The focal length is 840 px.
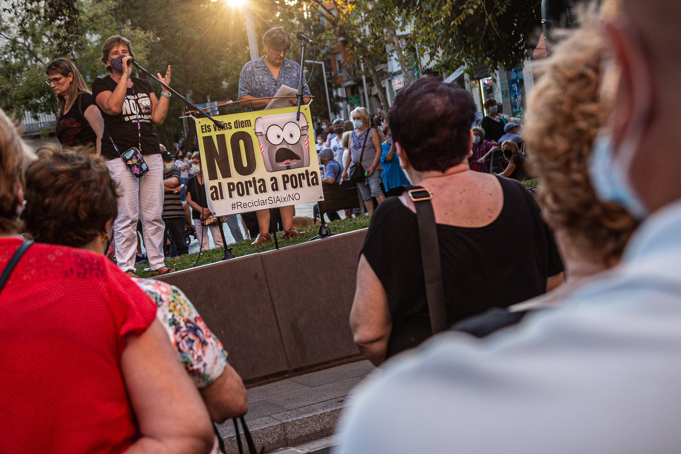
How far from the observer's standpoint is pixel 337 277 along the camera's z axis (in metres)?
7.24

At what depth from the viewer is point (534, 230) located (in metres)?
2.89

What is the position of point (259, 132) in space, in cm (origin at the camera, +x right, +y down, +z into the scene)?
(-77, -91, 799)

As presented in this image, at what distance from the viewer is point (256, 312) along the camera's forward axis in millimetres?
7052

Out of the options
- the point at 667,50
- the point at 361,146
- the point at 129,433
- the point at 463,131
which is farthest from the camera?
the point at 361,146

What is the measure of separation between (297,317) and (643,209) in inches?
254

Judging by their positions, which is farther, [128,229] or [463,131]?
[128,229]

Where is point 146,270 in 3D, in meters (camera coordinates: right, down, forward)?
(-1.87, 0.43, 8.04)

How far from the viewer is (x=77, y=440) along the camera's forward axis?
1.79 metres

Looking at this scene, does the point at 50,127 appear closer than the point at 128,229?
No

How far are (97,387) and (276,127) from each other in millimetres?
6388

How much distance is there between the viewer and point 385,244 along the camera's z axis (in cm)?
279

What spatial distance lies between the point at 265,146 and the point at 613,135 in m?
7.36

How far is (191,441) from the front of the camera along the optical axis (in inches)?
74.1

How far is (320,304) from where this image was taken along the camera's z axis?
23.6 ft

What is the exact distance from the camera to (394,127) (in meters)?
3.00

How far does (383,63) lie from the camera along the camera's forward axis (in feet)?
175

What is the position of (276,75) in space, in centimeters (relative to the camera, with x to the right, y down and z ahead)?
(-67, -156, 865)

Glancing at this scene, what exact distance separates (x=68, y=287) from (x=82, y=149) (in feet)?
3.11

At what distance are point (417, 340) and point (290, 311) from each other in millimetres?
4390

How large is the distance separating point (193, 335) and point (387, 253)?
784 millimetres

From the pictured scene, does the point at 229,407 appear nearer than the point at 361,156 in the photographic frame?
Yes

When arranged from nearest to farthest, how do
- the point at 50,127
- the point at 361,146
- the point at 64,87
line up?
1. the point at 64,87
2. the point at 361,146
3. the point at 50,127
